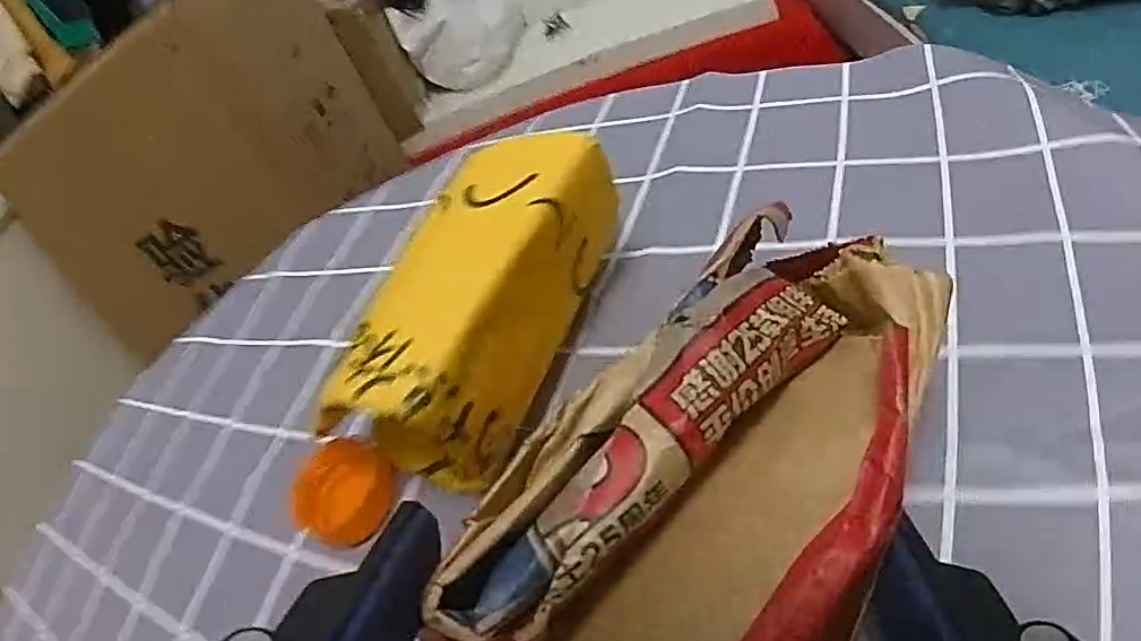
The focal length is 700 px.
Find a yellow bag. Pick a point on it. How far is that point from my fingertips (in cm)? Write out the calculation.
Where the fingertips would meet: at (652, 520), depth ≈ 12.9 cm
Yellow bag: at (483, 305), depth ≈ 15.1 cm
Ahead = object depth − fingertip depth = 15.1 − 12.9 = 2.2 cm
Right of the fingertips ≈ -3.7 cm
Down from the fingertips ≈ -4.1 cm
Total distance = √(ahead² + right² + down²) = √(2.2² + (-3.7)² + (-4.1)²) = 5.9 cm
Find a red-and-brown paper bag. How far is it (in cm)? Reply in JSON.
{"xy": [734, 520], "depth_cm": 10.1}
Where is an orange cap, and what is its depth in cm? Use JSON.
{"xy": [342, 493], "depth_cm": 17.4}
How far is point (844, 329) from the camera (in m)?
0.120
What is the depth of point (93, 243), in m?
0.732
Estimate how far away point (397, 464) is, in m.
0.175
